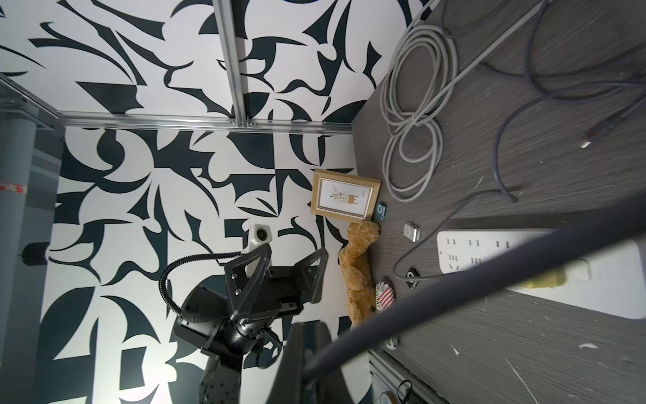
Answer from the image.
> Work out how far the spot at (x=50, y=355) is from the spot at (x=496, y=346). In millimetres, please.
~1009 millimetres
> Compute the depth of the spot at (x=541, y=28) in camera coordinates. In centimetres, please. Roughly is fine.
~27 centimetres
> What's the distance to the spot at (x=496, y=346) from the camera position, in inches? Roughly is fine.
~14 inches
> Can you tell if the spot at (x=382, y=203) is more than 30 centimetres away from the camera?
yes
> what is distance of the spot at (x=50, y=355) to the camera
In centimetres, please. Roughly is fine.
~59 centimetres
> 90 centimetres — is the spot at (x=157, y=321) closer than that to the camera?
yes
